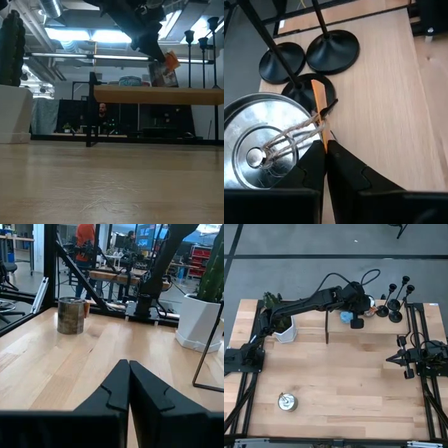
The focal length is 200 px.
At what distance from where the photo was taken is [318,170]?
7.0 centimetres

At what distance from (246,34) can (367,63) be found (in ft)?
7.130

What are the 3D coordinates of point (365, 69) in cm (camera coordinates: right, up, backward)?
(3.2, 4.9, -23.8)

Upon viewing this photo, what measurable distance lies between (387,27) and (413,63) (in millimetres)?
65

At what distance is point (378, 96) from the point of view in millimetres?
219

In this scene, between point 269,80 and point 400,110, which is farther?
point 269,80

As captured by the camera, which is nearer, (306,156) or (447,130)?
(306,156)

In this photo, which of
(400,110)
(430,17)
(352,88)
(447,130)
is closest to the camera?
(400,110)

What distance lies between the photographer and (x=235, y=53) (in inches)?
75.83

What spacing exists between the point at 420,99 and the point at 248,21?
7.839 feet

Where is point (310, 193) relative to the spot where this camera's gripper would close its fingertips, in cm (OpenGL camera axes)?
(0.3, 0.6, 7.5)

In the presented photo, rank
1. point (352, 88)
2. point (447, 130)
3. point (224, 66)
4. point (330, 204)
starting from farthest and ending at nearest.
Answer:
point (224, 66), point (447, 130), point (352, 88), point (330, 204)

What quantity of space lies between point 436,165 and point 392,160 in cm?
3.4

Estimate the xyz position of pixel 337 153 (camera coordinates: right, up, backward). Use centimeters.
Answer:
(0.0, -1.8, -8.8)

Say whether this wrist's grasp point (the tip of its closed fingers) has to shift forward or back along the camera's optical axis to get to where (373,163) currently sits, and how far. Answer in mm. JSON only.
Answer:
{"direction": "forward", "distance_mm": 80}

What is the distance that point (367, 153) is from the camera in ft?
0.637

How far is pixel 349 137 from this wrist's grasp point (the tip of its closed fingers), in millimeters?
98

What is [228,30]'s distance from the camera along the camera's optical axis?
6.979 ft

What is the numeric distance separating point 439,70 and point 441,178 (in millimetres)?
264

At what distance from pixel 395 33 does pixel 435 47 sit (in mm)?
191

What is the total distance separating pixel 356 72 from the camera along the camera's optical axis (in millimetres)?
238

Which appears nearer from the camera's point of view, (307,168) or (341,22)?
(307,168)

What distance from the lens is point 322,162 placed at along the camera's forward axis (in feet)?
0.253

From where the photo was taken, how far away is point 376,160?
190 millimetres

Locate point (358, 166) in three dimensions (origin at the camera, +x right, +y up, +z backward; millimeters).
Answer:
(8, -20, -76)

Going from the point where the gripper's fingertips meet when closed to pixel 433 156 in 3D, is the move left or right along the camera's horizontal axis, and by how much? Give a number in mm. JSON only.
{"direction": "right", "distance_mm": 88}

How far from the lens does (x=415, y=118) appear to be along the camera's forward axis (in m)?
0.201
